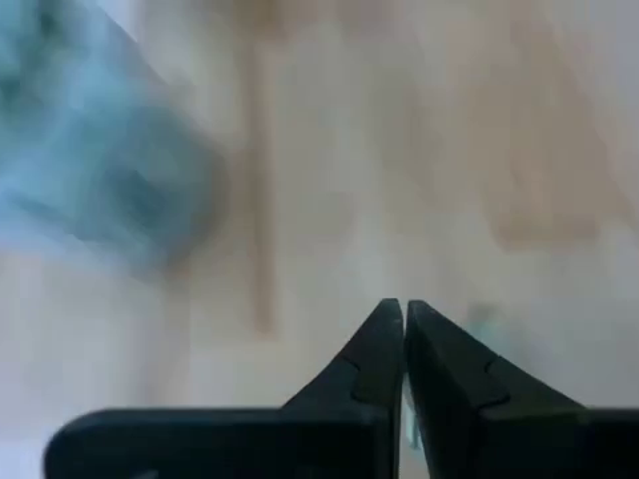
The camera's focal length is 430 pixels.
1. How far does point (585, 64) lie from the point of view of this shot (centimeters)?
~15.1 cm
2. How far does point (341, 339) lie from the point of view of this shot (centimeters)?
~14.8 cm
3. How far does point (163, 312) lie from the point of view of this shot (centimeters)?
~17.8 cm
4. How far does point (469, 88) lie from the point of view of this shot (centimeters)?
~16.5 cm
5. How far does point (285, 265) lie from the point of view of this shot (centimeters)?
~16.6 cm
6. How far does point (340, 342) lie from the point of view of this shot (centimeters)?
~14.7 cm
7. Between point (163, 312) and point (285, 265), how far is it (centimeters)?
~5.4 cm
